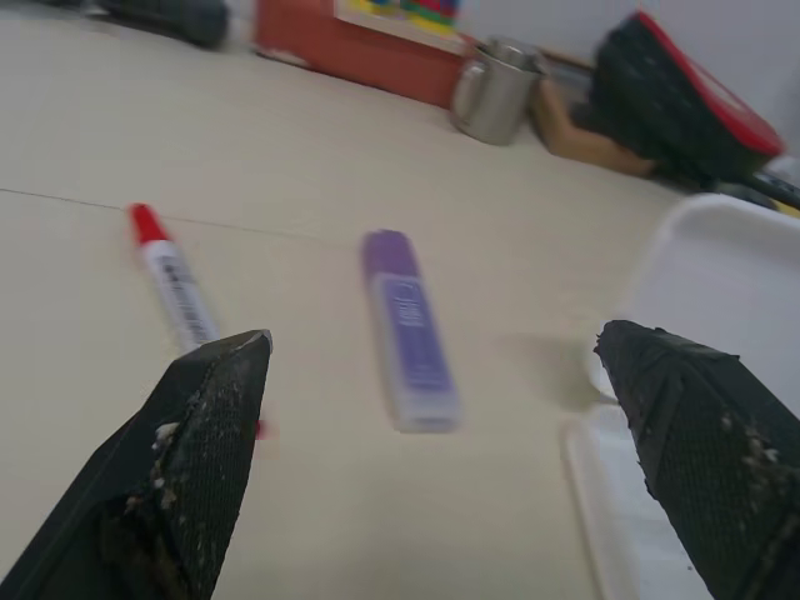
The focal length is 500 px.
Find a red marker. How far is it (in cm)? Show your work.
Location: (175, 289)
Edges: (153, 281), (187, 266)
Apparent size = √((187 - 153)² + (281 - 266)²) = 37 px
Real size ≈ 1.5 cm
Depth = focal length · real size / apparent size = 500 · 1.5 / 37 = 20.3 cm
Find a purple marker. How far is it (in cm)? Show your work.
Location: (410, 328)
Edges: (376, 342), (434, 325)
Apparent size = √((434 - 376)² + (342 - 325)²) = 60 px
Real size ≈ 2.7 cm
Depth = focal length · real size / apparent size = 500 · 2.7 / 60 = 22.5 cm
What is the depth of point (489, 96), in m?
0.459
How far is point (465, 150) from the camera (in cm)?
45.0
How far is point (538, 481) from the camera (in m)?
0.193
